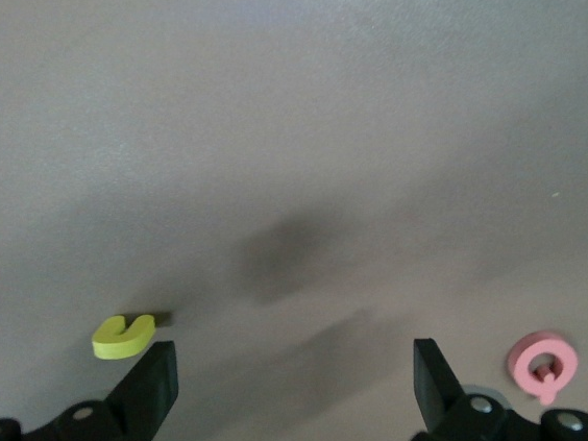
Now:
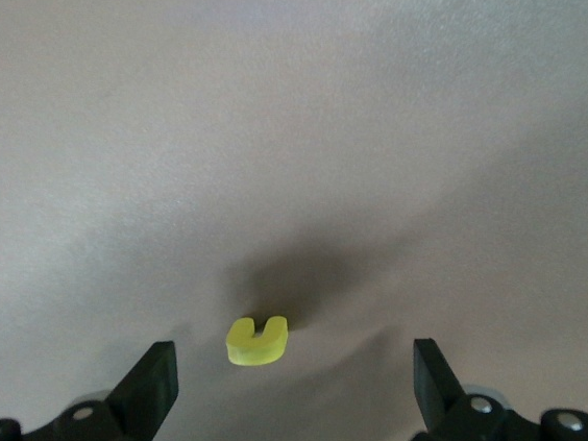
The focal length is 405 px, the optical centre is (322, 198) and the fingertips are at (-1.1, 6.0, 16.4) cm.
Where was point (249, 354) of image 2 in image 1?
[112, 350]
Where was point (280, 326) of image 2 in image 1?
[145, 324]
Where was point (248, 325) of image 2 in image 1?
[116, 324]
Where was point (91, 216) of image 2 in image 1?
out of view
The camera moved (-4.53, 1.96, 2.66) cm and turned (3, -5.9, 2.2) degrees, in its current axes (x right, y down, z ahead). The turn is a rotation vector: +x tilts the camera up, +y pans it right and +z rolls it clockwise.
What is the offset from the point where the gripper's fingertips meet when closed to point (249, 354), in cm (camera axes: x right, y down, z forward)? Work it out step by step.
Match in image 1: (112, 350)
Lens distortion: small
With the camera's turn undone = (112, 350) rotated by (-3, 5.9, -2.2) degrees = (165, 374)
Disparity in x = 165 - 249 = -84 px
Pixels from centre = 165 - 322 = -157 px
Depth = (focal length * move right - pixels from centre * move ahead) / disparity = (405 * (-4.53) - (-157) * 2.66) / (-84) = (-1834.65 - (-417.62)) / (-84) = -1417.03 / (-84) = 16.9 cm
Right of the camera = (x - centre x) * depth / focal length = (249 - 322) * 16.9 / 405 = -3.0 cm
Down from the camera = (y - centre y) * depth / focal length = (354 - 198) * 16.9 / 405 = 6.5 cm
From the fingertips = (right, down, depth) - fingertips = (-3.0, 6.5, 16.9) - (-1.1, 6.0, 16.4) = (-1.9, 0.5, 0.5) cm
Between the fingers? yes
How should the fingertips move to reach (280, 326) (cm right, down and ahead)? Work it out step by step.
Match in image 1: (145, 324)
Lens distortion: small
With the camera's turn undone = (145, 324) rotated by (-3, 5.9, -2.2) degrees = (195, 348)
Disparity in x = 195 - 280 = -85 px
Pixels from centre = 195 - 322 = -127 px
Depth = (focal length * move right - pixels from centre * move ahead) / disparity = (405 * (-4.53) - (-127) * 2.66) / (-85) = (-1834.65 - (-337.82)) / (-85) = -1496.83 / (-85) = 17.6 cm
Right of the camera = (x - centre x) * depth / focal length = (280 - 322) * 17.6 / 405 = -1.8 cm
Down from the camera = (y - centre y) * depth / focal length = (326 - 198) * 17.6 / 405 = 5.6 cm
From the fingertips = (right, down, depth) - fingertips = (-1.8, 5.6, 17.6) - (-1.1, 6.0, 16.4) = (-0.7, -0.4, 1.2) cm
Between the fingers? maybe
